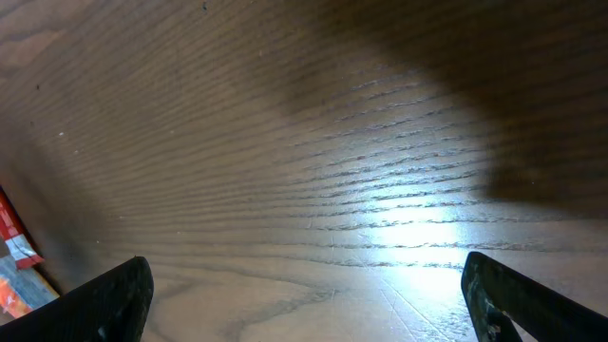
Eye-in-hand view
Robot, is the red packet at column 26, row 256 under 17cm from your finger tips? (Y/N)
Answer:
N
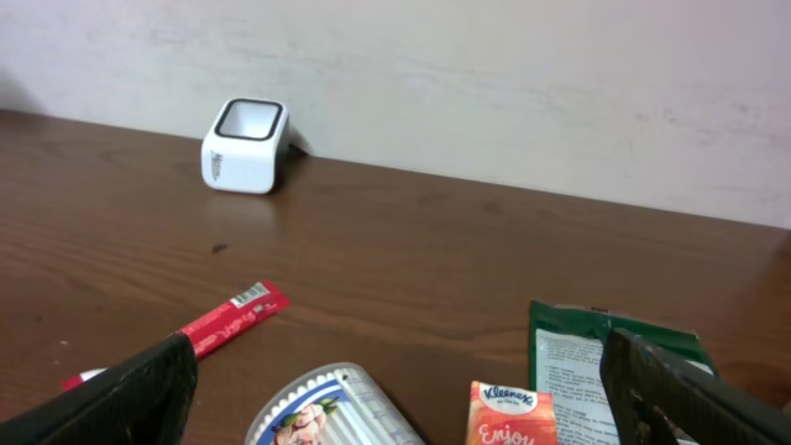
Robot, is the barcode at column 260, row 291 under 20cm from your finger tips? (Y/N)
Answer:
N
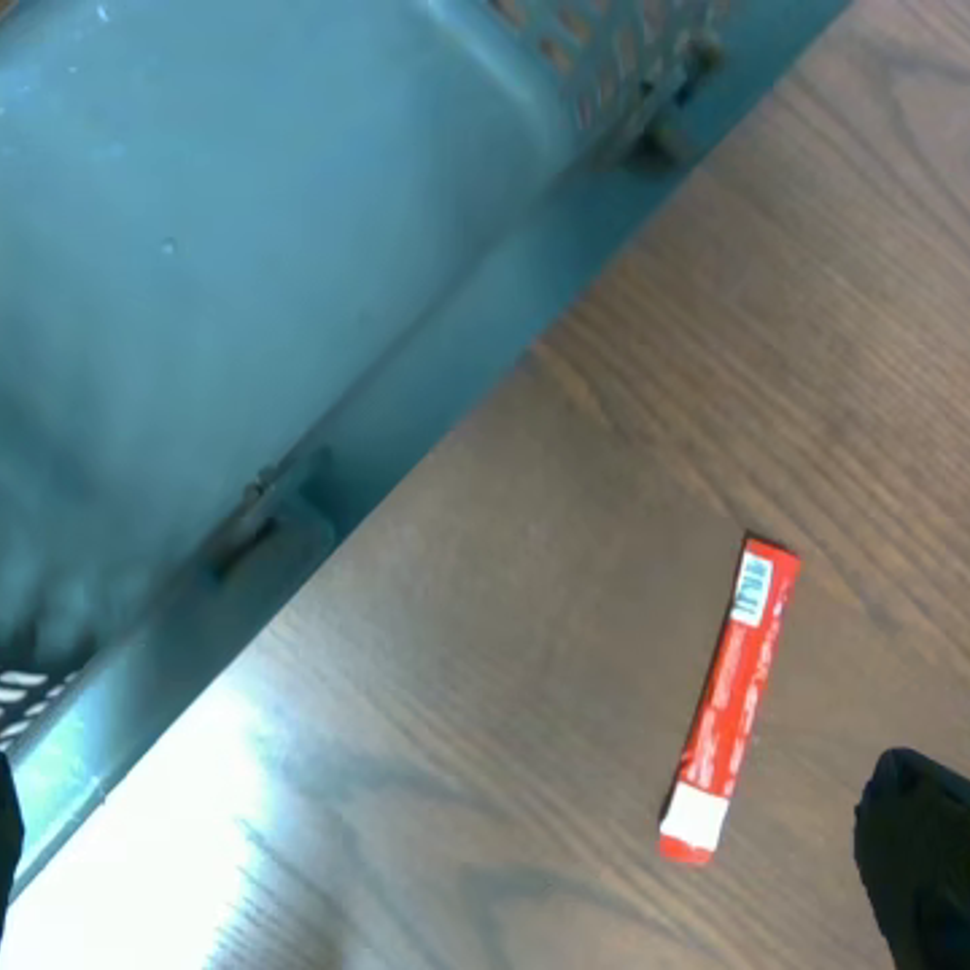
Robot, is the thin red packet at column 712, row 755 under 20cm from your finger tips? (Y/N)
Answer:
N
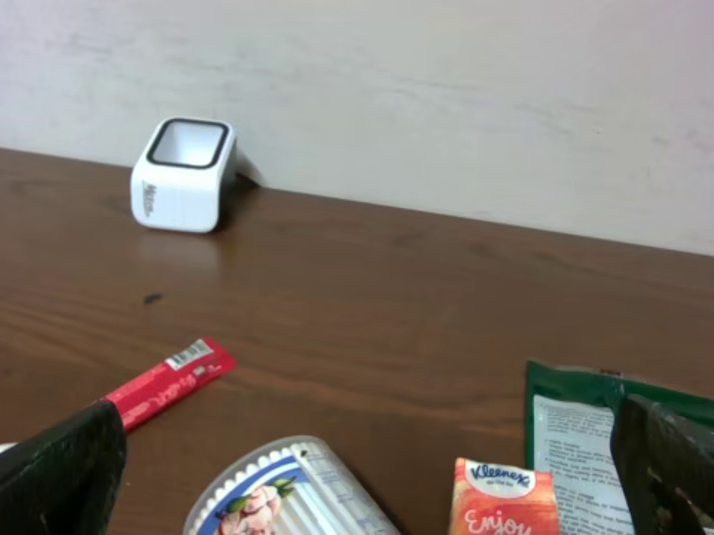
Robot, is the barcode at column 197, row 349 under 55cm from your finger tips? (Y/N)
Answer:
Y
